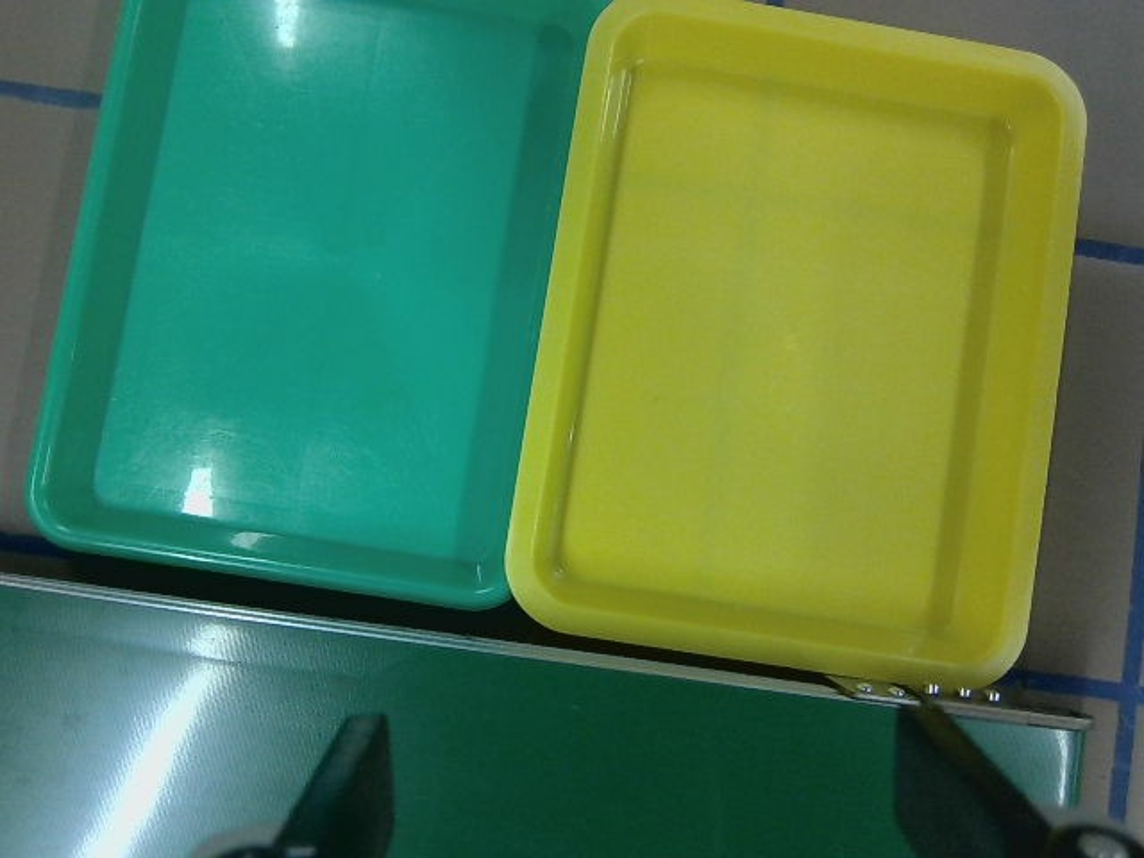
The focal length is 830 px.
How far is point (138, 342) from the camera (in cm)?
43.3
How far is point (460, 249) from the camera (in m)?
0.442
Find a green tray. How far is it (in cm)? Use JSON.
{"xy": [288, 397], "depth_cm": 43.5}
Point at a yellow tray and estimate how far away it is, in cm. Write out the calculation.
Pixel: (783, 463)
Endpoints: (548, 301), (1055, 377)
Apparent size = √((1055 − 548)² + (377 − 301)²) = 513 px
True size ≈ 25.8 cm
Distance from the camera = focal length × true size ÷ apparent size = 830 × 25.8 ÷ 513 = 41.7 cm
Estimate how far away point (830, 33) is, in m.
0.430
